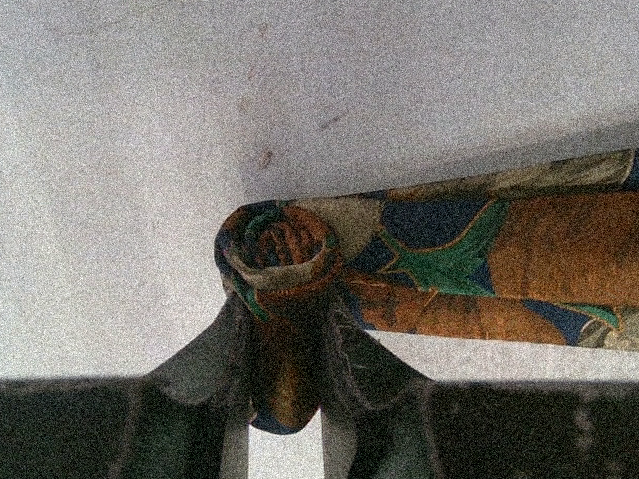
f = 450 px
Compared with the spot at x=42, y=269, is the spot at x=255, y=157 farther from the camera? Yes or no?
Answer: No.
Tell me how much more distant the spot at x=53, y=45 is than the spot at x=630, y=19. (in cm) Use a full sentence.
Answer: Along the viewing axis, the spot at x=53, y=45 lies beyond the spot at x=630, y=19 by 7.9 cm.
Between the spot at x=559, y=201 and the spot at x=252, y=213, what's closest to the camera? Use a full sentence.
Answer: The nearer to the camera, of the spot at x=559, y=201 and the spot at x=252, y=213, is the spot at x=559, y=201.
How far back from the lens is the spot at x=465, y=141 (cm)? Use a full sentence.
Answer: Relative to the camera, the spot at x=465, y=141 sits at a depth of 14.1 cm.
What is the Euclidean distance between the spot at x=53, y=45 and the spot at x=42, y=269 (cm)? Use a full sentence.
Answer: The Euclidean distance from the spot at x=53, y=45 to the spot at x=42, y=269 measures 14.0 cm.
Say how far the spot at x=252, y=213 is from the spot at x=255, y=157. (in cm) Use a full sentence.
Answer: The spot at x=252, y=213 and the spot at x=255, y=157 are 2.9 cm apart.
